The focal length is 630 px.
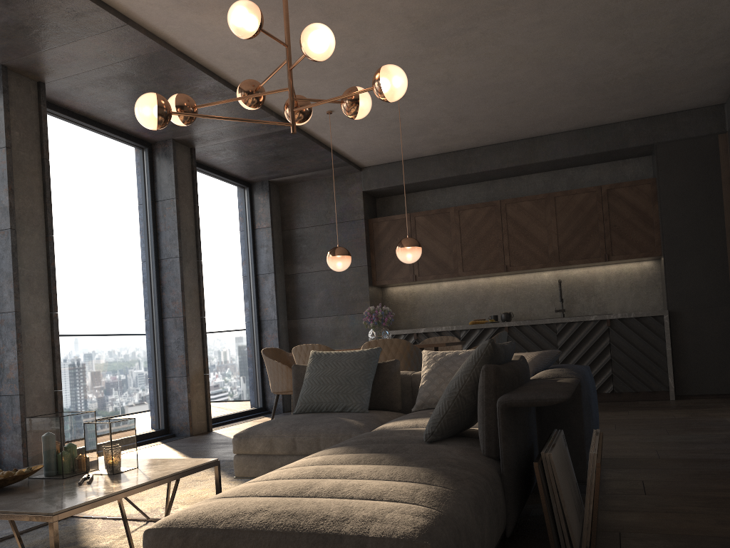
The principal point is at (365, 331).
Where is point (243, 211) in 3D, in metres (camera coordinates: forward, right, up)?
(8.08, -1.56, 1.54)

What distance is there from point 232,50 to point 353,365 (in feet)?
8.45

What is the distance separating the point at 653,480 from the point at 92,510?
115 inches

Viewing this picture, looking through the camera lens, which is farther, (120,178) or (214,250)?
(214,250)

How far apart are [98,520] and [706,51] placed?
18.8 feet

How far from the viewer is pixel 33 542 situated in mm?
2786

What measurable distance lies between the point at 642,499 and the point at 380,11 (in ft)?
11.4

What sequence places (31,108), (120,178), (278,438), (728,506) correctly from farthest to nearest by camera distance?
(120,178) > (31,108) > (278,438) > (728,506)

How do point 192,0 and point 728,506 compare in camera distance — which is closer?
point 728,506

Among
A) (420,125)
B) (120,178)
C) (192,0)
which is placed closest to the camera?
(192,0)

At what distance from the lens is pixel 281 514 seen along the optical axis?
168cm

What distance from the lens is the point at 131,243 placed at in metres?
6.13

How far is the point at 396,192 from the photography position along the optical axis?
26.9 feet

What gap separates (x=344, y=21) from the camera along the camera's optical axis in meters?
4.39

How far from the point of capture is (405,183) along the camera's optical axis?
7810 millimetres

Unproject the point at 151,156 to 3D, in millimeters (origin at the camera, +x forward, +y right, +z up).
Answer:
(6432, -2181, 1788)

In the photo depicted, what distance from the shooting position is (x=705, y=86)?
19.9ft

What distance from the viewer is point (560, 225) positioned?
23.9ft

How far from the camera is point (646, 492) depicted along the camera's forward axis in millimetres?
3012

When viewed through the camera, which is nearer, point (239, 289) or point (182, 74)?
point (182, 74)

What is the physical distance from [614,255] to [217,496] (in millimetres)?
6223

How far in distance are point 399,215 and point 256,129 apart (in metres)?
2.35

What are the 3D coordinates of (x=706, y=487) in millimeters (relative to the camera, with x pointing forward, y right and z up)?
(3028, 1641, -749)
